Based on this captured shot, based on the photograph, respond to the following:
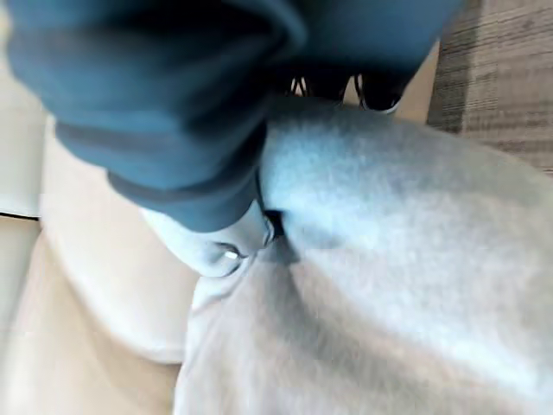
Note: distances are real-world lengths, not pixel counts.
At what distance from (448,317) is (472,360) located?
0.57 inches

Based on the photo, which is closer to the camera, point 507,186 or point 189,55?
point 189,55

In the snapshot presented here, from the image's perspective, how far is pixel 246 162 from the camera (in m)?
0.083

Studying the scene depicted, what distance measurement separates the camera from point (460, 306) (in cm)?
8.7

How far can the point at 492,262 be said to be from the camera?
8.3cm

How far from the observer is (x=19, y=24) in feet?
0.156

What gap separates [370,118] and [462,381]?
8.9cm

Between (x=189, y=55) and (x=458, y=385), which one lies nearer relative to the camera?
(x=189, y=55)

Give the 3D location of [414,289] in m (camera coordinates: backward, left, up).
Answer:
(-0.092, -0.051, -0.023)

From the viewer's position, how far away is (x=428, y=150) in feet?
0.284

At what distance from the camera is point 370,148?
8.6 centimetres

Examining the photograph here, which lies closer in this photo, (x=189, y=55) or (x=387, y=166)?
(x=189, y=55)

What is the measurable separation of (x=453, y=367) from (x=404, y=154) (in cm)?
7.1

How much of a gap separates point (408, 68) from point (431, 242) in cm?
5.1

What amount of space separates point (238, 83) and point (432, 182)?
6.4 centimetres

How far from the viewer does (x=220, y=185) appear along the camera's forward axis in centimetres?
8.2

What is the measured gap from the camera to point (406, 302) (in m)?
0.094

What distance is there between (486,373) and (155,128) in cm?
11.8

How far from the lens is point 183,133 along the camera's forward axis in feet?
0.209

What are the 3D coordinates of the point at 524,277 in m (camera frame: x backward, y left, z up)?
(-0.079, -0.076, -0.016)

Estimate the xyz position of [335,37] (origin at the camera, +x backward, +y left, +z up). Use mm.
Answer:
(-65, -17, 44)
